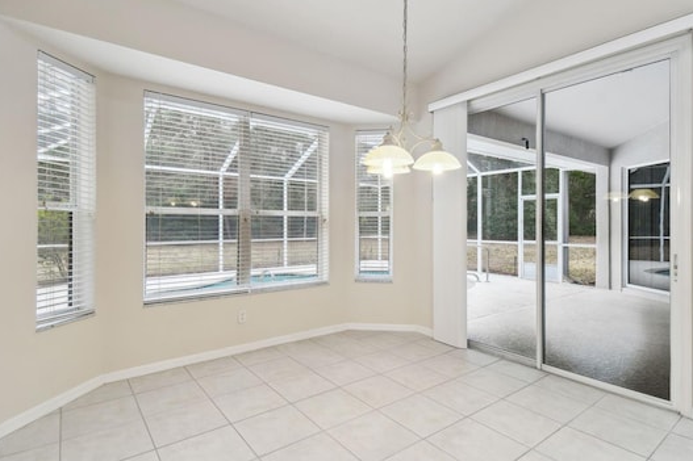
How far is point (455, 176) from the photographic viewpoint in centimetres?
393

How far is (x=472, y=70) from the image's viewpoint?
3798mm

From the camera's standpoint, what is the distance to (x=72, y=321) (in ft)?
9.35

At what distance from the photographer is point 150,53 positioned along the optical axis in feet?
8.99

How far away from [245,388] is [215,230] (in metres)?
1.53

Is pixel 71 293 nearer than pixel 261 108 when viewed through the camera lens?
Yes

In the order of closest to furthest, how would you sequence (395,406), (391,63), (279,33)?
(395,406) → (279,33) → (391,63)

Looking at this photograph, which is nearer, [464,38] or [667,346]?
[667,346]

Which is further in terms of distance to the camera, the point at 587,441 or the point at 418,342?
the point at 418,342

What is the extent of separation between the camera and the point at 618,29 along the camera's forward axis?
2730 mm

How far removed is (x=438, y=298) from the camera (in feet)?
13.7

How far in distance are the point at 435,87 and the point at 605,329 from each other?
2.94 metres

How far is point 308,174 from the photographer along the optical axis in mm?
4346

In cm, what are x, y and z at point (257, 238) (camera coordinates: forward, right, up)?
(398, -96, -8)

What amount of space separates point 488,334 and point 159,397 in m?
3.13

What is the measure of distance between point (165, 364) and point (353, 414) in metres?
1.88

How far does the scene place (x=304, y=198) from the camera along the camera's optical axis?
4311 mm

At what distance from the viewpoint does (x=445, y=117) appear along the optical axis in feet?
13.3

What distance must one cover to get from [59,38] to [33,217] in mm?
1233

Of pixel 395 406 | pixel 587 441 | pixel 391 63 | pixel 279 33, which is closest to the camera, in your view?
pixel 587 441

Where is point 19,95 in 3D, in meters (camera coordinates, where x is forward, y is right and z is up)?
(2.47, -2.16, 0.90)

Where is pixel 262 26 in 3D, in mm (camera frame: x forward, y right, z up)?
(3224, -734, 1783)

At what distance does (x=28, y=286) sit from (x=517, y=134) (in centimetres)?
422
